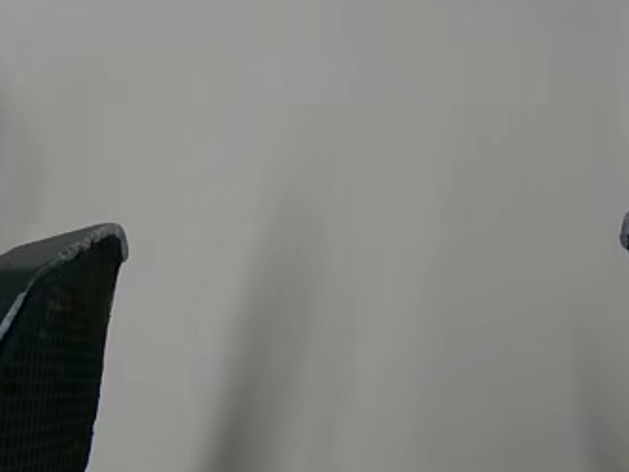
Now find how far pixel (257, 176) is from pixel (401, 225).
A: 2.8cm B: 4.0cm C: 5.9cm D: 8.6cm
-> B: 4.0cm
how far away is pixel (401, 225) from the camera in this shot
A: 18.8cm B: 32.5cm
-> A: 18.8cm
What distance is there between pixel (361, 469) and pixel (14, 318)?
A: 2.9cm B: 5.3cm C: 9.7cm
-> C: 9.7cm
how far between pixel (407, 114) and pixel (420, 184)
A: 0.6cm B: 0.3cm C: 1.3cm D: 2.8cm
-> D: 2.8cm
how far away is pixel (257, 176) from the camera in this shot
A: 11.0cm B: 19.6cm
-> B: 19.6cm
In this photo, does pixel (420, 184) lie less than 30cm from the point the shot was taken from?
A: Yes B: No
-> A: Yes
Would you say pixel (407, 114) or pixel (361, 469) is farther from the camera?
A: pixel (361, 469) B: pixel (407, 114)
-> B: pixel (407, 114)
